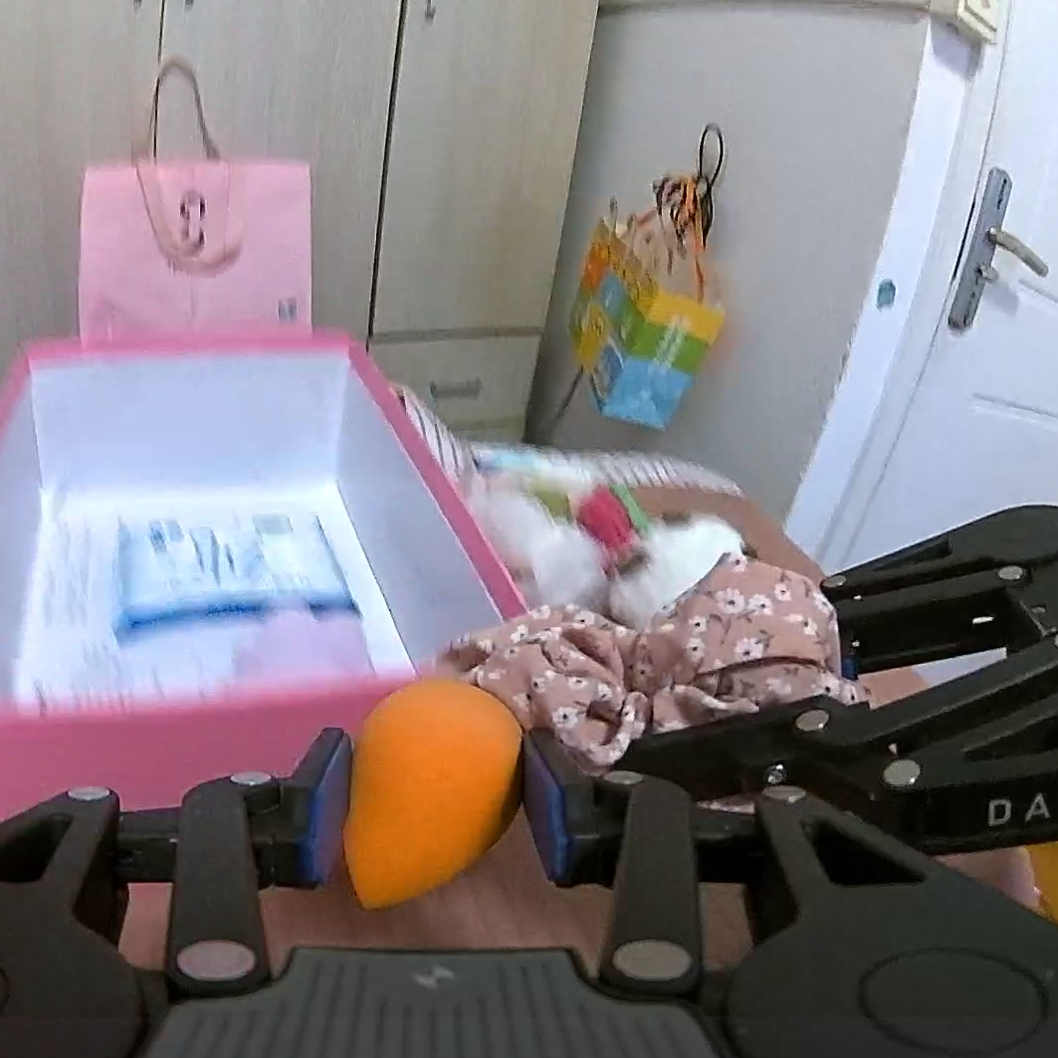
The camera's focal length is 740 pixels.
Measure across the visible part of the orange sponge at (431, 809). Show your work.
Actual size ≈ 4.5 cm
Opposite edges: (429, 890), (435, 680)
Apparent size = √((435 - 429)² + (890 - 680)²) = 210 px
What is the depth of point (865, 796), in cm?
12.2
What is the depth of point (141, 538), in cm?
39.0
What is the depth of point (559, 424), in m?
1.394
